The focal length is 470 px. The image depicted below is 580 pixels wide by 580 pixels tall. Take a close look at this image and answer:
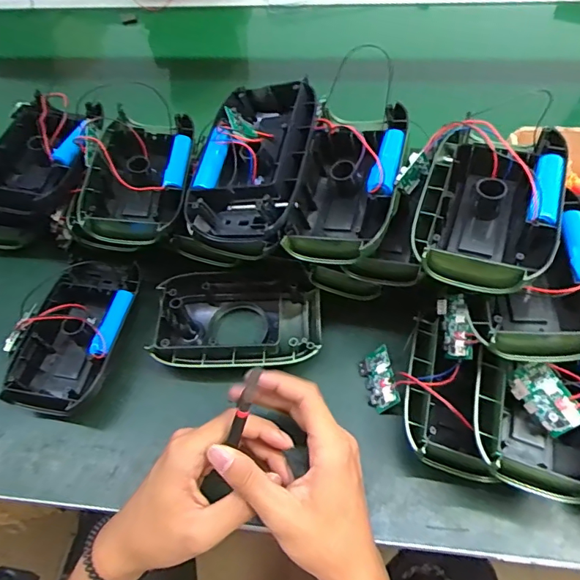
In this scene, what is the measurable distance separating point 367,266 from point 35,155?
1.327 feet

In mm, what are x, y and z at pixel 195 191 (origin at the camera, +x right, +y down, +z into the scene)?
(-79, -82, 391)

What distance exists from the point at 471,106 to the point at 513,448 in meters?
0.98

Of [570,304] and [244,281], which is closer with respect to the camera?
[570,304]

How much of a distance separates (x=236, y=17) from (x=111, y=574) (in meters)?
1.02

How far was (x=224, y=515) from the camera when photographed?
319 millimetres

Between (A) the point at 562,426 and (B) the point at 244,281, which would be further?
(B) the point at 244,281

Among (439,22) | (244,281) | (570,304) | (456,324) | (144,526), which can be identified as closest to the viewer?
(144,526)

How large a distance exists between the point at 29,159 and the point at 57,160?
3.61 inches

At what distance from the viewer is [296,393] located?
33.7cm

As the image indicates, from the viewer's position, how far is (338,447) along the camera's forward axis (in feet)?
1.05

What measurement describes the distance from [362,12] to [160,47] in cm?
43.8

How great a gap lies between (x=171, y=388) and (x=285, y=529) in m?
0.19

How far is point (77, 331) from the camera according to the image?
0.45m

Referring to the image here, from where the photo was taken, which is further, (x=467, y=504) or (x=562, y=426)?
(x=467, y=504)

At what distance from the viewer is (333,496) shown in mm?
312

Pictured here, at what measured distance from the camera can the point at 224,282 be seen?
0.48 m

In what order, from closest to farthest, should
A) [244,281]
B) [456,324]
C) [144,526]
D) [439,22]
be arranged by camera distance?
[144,526], [456,324], [244,281], [439,22]

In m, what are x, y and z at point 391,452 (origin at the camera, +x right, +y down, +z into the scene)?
(0.086, 0.138, 0.400)

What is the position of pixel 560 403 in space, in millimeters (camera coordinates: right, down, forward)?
(196, 83, 341)

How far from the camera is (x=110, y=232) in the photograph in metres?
0.43

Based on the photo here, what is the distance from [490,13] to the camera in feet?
3.22

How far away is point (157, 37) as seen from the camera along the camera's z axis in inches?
39.15
